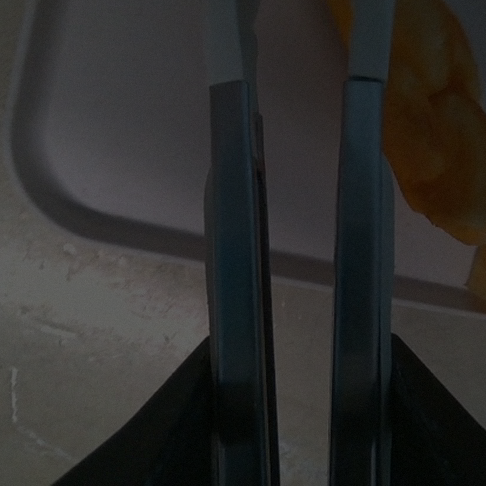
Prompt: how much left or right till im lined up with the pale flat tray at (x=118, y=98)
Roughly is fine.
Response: Left 0.06 m

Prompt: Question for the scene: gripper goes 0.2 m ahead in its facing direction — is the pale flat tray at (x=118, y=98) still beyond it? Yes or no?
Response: No

